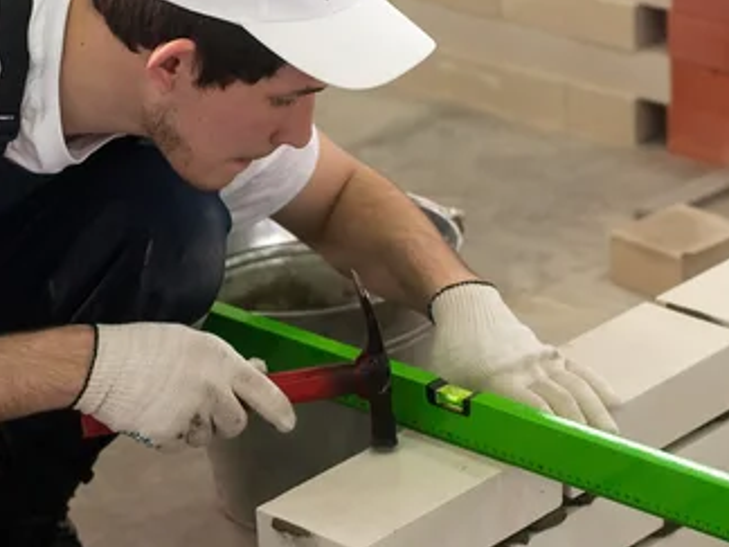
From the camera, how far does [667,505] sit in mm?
2232

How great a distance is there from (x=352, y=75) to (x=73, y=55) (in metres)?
0.32

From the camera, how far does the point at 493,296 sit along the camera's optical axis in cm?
263

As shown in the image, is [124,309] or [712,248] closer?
[124,309]

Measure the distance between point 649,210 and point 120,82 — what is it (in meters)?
1.93

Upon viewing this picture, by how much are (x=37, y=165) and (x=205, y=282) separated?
291mm

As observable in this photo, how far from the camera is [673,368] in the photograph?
258 centimetres

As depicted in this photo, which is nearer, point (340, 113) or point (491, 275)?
point (491, 275)

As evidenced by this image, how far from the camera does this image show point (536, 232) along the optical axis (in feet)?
13.3

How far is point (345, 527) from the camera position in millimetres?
2310

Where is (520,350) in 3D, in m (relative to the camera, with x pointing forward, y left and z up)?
(2.52, -0.18, -0.09)

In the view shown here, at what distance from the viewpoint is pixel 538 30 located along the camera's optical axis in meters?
4.43

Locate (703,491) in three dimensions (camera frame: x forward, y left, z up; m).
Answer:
(2.20, -0.34, -0.22)

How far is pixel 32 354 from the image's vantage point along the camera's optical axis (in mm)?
2334

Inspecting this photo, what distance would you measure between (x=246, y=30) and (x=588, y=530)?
0.75m

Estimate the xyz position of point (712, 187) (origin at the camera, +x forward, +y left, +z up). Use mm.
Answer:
(4135, -655, 161)

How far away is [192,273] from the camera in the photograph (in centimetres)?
260

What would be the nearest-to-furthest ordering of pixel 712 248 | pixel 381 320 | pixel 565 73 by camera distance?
1. pixel 381 320
2. pixel 712 248
3. pixel 565 73

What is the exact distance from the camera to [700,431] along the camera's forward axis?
266cm

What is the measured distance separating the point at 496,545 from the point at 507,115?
7.18 feet

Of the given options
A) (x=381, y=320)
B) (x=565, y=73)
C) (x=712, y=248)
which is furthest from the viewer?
(x=565, y=73)

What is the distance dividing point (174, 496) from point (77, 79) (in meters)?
1.08
